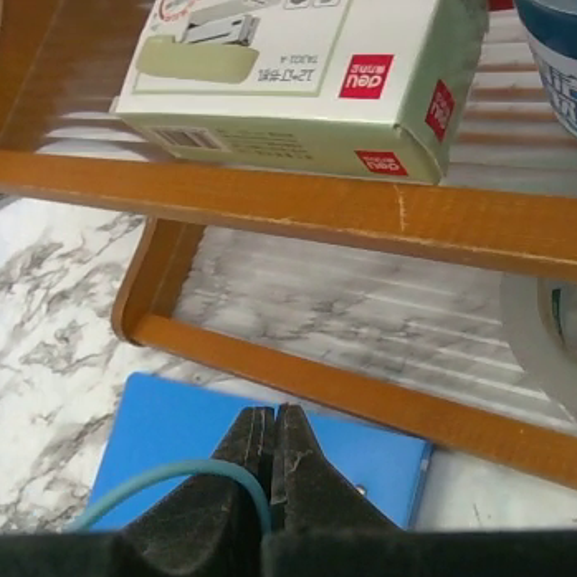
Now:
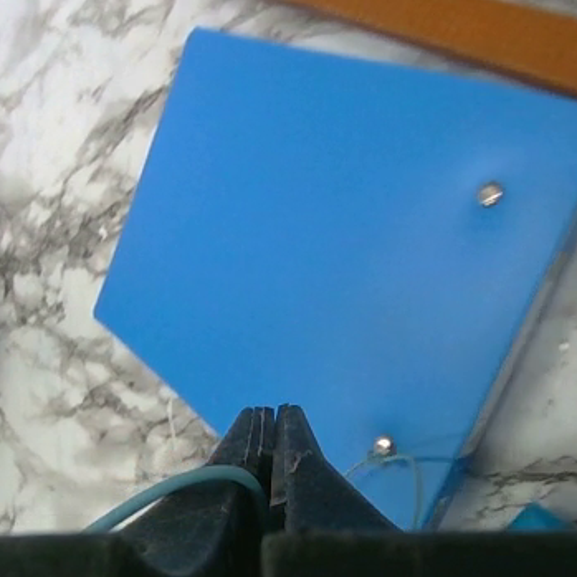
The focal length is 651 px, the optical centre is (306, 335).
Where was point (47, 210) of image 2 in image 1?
[2, 516]
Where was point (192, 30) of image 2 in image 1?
[131, 373]
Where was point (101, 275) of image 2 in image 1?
hidden
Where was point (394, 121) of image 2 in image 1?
hidden
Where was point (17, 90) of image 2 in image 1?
out of view
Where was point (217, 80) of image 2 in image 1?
[155, 411]
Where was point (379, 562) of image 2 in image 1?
on the gripper
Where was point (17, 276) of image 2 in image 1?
out of view
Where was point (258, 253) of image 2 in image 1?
hidden
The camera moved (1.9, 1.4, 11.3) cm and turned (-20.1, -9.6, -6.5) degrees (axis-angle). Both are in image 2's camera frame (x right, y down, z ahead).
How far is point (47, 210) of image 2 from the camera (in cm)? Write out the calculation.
In image 1: (2, 516)
Lens distortion: small
Corrected for the turn = (2, 516) rotated by (20.1, 9.6, 6.5) degrees = (128, 253)
Disparity in x = 128 - 47 = 81 px
Pixels from centre = 128 - 306 = -178 px
Depth = (focal length * move right - pixels from centre * move ahead) / disparity = (651 * 1.9 - (-178) * 11.3) / 81 = (1236.9 - (-2011.4)) / 81 = 3248.3 / 81 = 40.1 cm
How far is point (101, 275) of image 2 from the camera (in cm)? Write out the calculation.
In image 1: hidden, so can't triangulate
Depth by eye ≈ 36.0 cm
